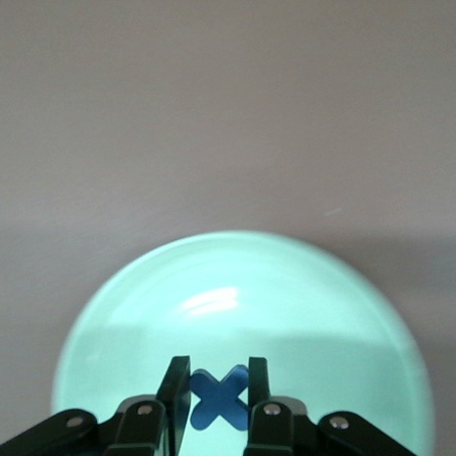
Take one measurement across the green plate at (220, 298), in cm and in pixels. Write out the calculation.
Real size ≈ 19.4 cm
Edges: (81, 315), (419, 354)
Size in the image = √((419 - 81)² + (354 - 315)²) = 340 px
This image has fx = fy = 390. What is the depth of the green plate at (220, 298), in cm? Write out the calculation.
Distance = focal length · real size / size in the image = 390 · 19.4 / 340 = 22.3 cm
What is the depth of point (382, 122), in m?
0.233
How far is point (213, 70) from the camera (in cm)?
24.5
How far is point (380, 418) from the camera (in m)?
0.215
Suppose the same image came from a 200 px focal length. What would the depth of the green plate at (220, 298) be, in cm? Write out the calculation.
Distance = focal length · real size / size in the image = 200 · 19.4 / 340 = 11.4 cm
